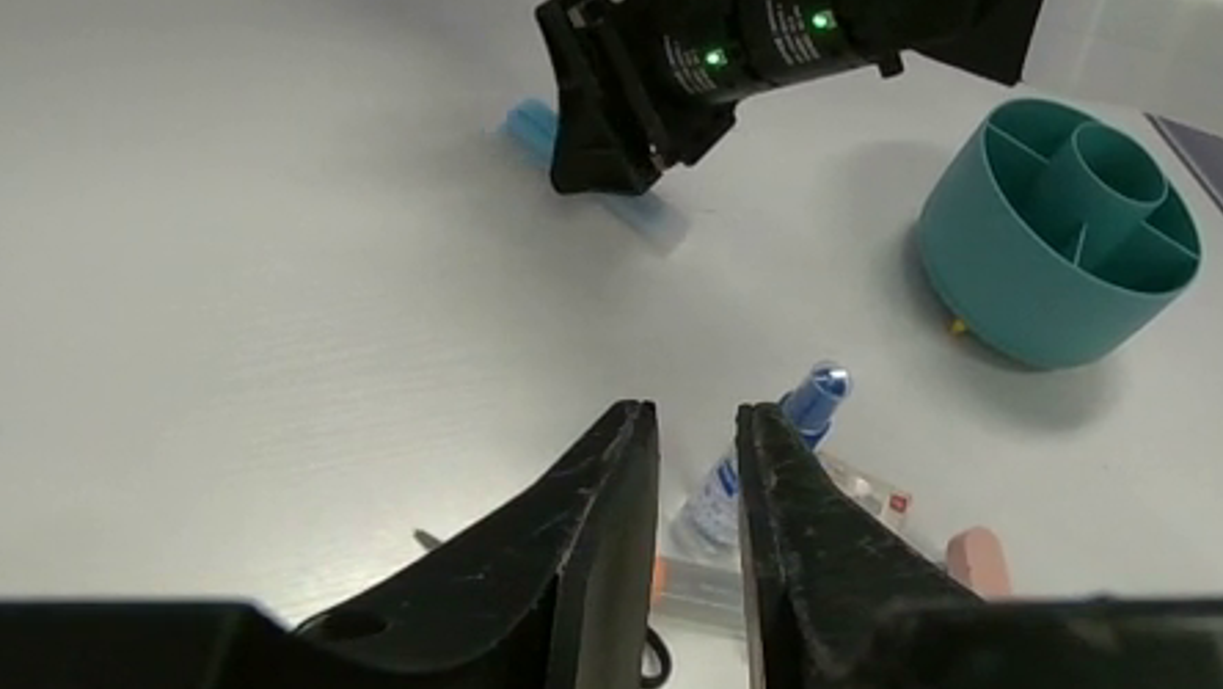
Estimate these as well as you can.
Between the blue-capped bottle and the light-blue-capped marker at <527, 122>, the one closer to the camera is the blue-capped bottle.
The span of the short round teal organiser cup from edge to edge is thirteen centimetres.
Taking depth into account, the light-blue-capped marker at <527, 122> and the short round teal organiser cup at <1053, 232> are twenty-nine centimetres apart.
